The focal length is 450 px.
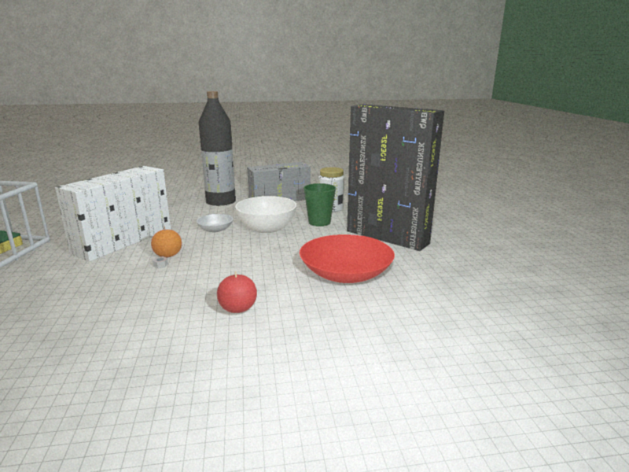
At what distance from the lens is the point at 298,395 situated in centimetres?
58.1

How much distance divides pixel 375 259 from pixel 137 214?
0.548 metres

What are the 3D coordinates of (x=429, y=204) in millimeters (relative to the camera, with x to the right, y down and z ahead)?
(251, -68, 982)

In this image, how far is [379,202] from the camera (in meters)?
1.029

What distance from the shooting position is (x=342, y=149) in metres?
2.053

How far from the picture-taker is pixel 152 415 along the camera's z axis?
548 mm

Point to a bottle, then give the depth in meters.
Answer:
(217, 153), 1.241 meters

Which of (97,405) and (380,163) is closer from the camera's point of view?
(97,405)

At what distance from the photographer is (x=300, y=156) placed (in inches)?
75.24

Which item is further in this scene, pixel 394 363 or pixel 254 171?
pixel 254 171

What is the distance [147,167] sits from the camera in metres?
1.082

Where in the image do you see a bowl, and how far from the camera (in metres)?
[215,221], 1.151 metres

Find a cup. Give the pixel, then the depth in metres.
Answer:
(319,203), 1.113 metres

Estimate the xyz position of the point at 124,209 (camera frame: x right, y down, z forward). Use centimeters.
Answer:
(-42.1, -5.8, 99.8)

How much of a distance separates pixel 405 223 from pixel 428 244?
0.078 metres

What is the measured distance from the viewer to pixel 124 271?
90.7 cm

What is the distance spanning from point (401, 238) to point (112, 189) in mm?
639

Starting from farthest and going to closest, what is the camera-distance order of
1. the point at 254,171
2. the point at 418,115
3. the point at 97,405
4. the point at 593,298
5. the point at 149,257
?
the point at 254,171, the point at 149,257, the point at 418,115, the point at 593,298, the point at 97,405

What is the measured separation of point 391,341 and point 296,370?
0.518ft

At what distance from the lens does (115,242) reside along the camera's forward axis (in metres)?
0.994
